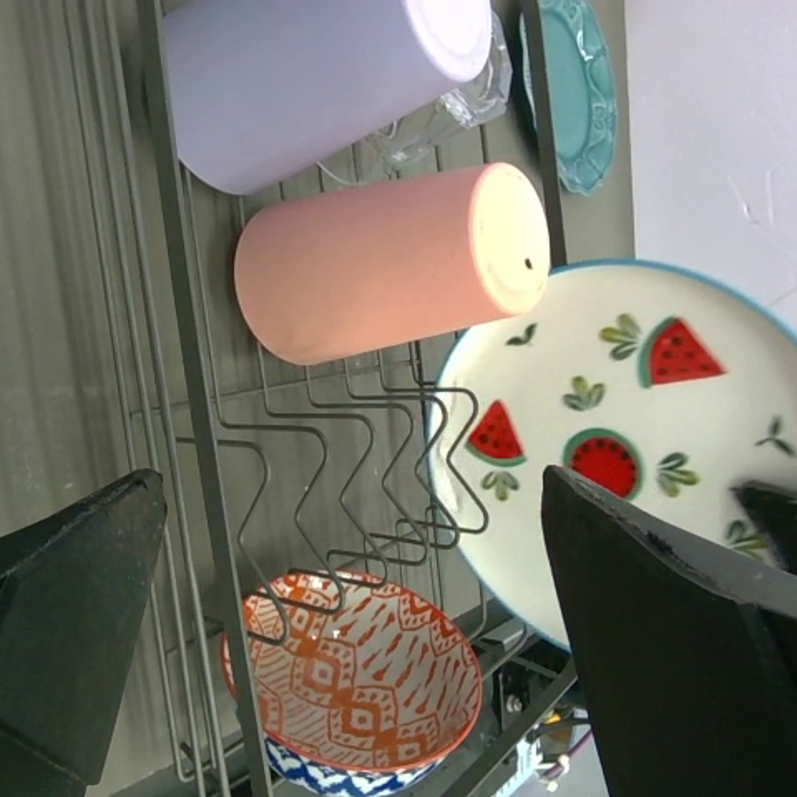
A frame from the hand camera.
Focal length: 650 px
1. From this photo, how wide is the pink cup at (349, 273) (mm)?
Best guess: 73 mm.
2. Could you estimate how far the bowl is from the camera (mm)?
317 mm, roughly.
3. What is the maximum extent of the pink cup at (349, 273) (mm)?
Around 151 mm long.
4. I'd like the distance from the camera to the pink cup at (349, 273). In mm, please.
Looks like 289 mm.
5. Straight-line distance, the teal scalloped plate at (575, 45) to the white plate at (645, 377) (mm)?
The distance is about 487 mm.
